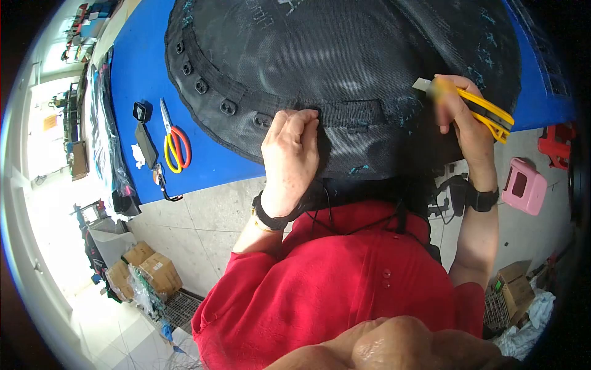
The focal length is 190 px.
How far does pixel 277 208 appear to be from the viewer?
10.69 inches

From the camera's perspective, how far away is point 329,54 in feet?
0.799

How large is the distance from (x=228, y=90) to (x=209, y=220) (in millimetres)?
1427

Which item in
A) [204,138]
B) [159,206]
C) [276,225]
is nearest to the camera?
[276,225]

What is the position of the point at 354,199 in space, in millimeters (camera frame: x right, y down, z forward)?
(127, 41, 380)

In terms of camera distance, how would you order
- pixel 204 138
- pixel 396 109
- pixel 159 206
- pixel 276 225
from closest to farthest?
pixel 396 109
pixel 276 225
pixel 204 138
pixel 159 206

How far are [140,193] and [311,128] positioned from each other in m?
0.703

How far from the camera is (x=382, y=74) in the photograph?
0.228 metres

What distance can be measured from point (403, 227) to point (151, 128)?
0.706m

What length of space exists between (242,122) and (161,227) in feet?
7.884

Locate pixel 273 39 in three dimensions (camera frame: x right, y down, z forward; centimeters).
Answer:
(-3.4, -24.3, 26.1)

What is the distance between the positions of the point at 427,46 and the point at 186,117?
0.517 metres

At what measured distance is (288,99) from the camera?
0.945 feet

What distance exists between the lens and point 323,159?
310 mm

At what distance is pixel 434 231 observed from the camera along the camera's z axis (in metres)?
0.923

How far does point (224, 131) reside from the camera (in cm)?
34.8

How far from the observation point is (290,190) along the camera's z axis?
0.820 ft

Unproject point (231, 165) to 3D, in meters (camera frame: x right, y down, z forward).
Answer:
(-0.127, -0.030, 0.374)

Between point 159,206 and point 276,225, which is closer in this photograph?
point 276,225

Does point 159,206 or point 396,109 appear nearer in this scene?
point 396,109

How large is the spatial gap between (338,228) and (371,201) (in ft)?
0.291

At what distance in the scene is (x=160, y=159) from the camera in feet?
1.476
